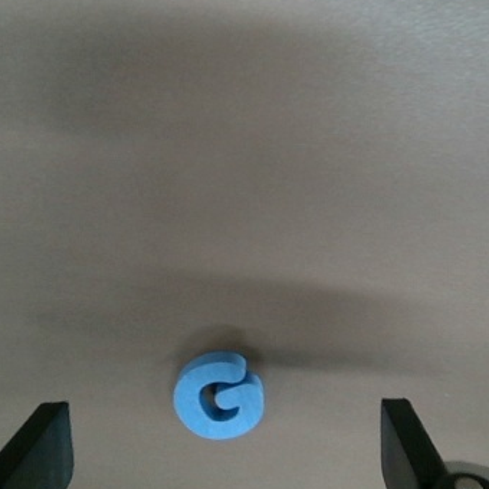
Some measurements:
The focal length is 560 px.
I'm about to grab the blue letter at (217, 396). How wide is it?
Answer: Approximately 3.2 cm.
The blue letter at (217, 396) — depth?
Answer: The camera is 19.6 cm from the blue letter at (217, 396).
